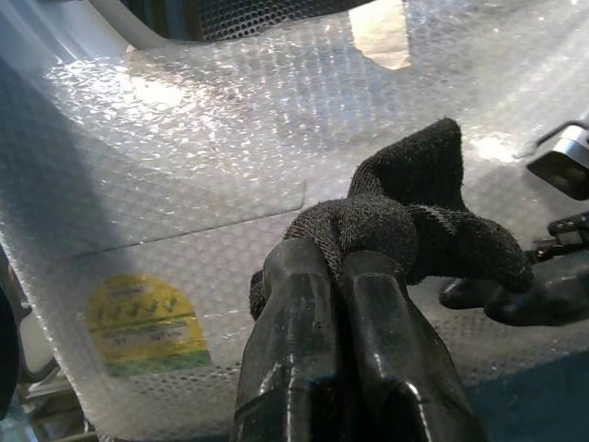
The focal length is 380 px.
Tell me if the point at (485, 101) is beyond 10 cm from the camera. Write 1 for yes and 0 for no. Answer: 1
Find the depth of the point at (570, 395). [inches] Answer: Estimated at 11.7 in.
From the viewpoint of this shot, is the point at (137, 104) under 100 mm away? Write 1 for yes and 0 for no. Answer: 0
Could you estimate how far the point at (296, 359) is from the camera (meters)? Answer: The depth is 0.059 m.
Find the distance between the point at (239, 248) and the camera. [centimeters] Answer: 24.6 cm, roughly.
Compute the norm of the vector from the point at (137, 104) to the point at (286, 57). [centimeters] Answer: Best guess: 9.5 cm.
